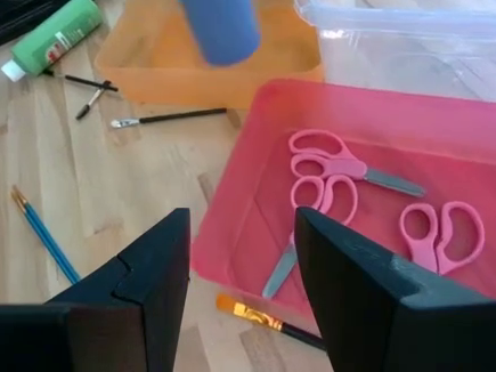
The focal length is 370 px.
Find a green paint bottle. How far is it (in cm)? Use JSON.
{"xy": [46, 45], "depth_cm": 52.7}
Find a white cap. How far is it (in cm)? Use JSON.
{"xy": [13, 70], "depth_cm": 52.7}
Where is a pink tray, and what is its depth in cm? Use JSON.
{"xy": [492, 154], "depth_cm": 30.5}
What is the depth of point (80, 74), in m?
0.53
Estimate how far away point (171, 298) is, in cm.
7.9
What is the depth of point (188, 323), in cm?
31.2
